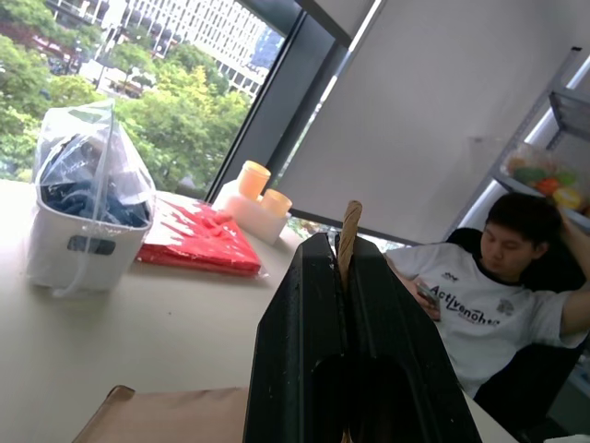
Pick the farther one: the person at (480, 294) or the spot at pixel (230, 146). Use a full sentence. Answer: Between the person at (480, 294) and the spot at pixel (230, 146), the greater distance from the camera belongs to the spot at pixel (230, 146).
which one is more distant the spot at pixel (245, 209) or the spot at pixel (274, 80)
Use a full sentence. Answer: Of the spot at pixel (245, 209) and the spot at pixel (274, 80), the one with the larger depth is the spot at pixel (274, 80).
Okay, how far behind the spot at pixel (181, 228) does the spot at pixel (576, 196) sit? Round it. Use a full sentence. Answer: The front-to-back separation from the spot at pixel (181, 228) back to the spot at pixel (576, 196) is 22 inches.
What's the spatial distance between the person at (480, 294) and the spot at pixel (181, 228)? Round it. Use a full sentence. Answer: Between the person at (480, 294) and the spot at pixel (181, 228), the distance is 32 inches.
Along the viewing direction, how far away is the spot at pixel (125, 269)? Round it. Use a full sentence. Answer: The camera is separated from the spot at pixel (125, 269) by 16 inches.
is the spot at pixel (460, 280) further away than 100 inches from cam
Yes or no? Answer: No
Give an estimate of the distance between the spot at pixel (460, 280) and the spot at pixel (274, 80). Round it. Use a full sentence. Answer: The spot at pixel (460, 280) and the spot at pixel (274, 80) sit about 31 inches from each other.
